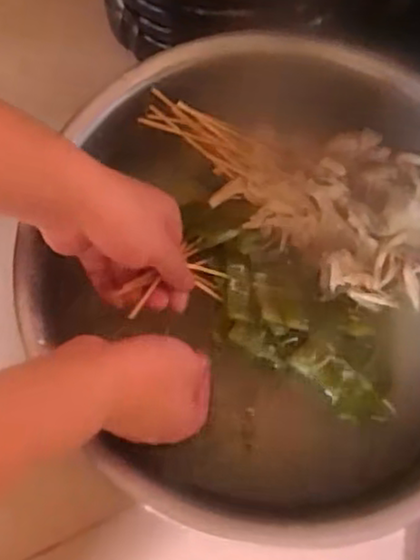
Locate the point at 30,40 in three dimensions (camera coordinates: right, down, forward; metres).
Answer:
(-0.171, -0.229, 0.644)

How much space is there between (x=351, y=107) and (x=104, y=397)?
0.359 m

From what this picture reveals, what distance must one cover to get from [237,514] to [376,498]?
9.4cm

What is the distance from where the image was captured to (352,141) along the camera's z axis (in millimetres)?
580

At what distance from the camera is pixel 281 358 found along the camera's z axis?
0.537m

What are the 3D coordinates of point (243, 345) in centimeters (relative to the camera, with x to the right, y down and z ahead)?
(2.5, 4.8, 52.9)

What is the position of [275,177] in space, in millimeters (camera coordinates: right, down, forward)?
(53, -84, 555)

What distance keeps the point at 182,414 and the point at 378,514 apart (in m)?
0.146

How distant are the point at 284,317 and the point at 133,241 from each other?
14.9cm

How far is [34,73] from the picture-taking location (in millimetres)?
657

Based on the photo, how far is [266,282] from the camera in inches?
21.83

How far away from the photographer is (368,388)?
54.6 centimetres

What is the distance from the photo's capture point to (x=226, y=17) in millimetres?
562

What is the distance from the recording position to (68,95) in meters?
0.667

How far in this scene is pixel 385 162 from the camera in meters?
0.573

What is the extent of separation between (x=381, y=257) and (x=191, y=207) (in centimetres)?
15.8

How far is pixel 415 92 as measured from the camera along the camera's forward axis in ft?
1.818
